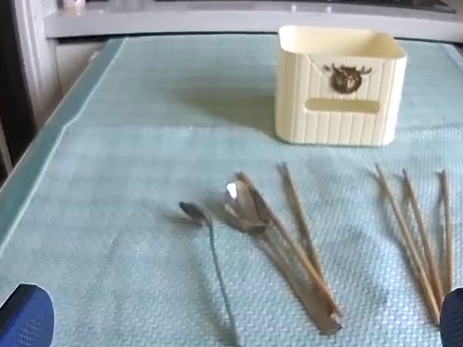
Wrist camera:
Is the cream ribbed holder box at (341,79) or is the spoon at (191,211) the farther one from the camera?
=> The more distant is the cream ribbed holder box.
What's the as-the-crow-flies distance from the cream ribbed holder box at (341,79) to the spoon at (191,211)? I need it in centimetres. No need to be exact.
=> Looks like 24 centimetres.
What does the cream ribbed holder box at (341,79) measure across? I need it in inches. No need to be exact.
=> 6 inches, roughly.
